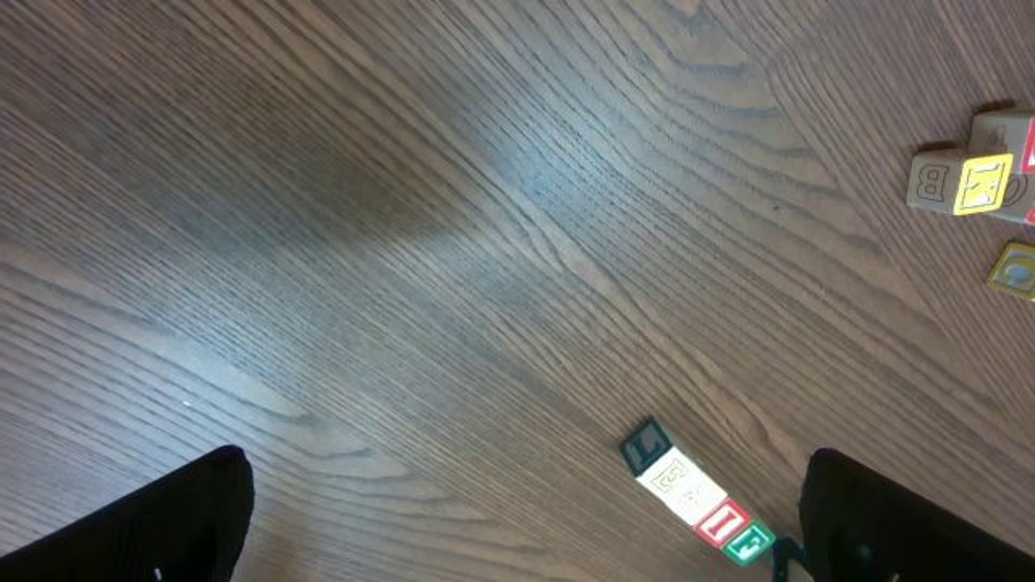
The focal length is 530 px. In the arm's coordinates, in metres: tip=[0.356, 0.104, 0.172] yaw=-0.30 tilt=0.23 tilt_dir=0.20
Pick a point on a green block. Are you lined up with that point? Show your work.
Green block: at (756, 539)
Where the gripper would land: (445, 238)
Offset right in the picture ≈ 0.191 m
Offset up in the picture ≈ -0.199 m
Picture right, in the arm's axes = (cos(yaw), sin(yaw)) = (cos(-0.30), sin(-0.30)) = (0.955, -0.296)
Picture up, in the arm's axes = (-sin(yaw), cos(yaw)) = (0.296, 0.955)
Move = offset right · picture right + offset up · picture up = 0.191 · (0.955, -0.296) + (-0.199) · (0.296, 0.955) = (0.124, -0.247) m
New position = tip + move = (0.356, 0.104) + (0.124, -0.247) = (0.480, -0.143) m
Length of the move = √(0.124² + (-0.247)²) = 0.276 m
Lined up (within 0.02 m)? 0.276 ≥ 0.02, so no
